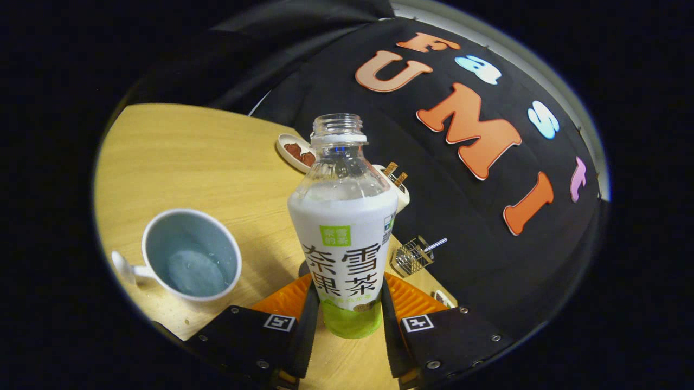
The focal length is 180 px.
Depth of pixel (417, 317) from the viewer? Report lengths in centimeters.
roughly 6.8 centimeters
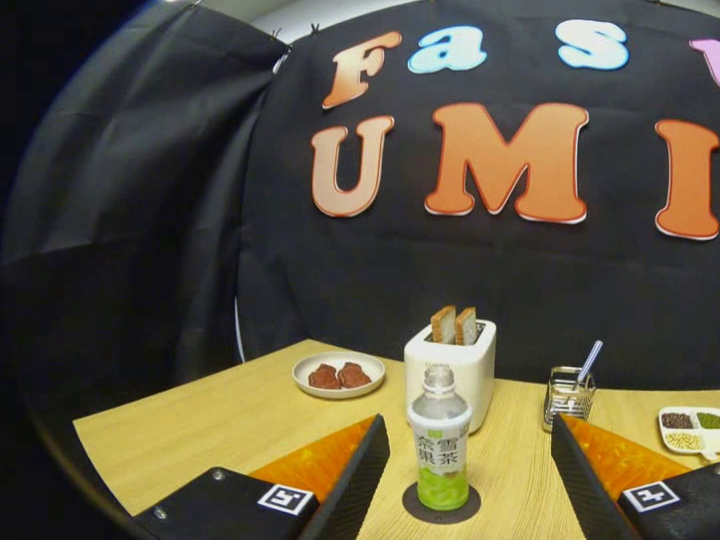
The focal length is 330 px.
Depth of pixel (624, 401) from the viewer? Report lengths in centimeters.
roughly 40.1 centimeters
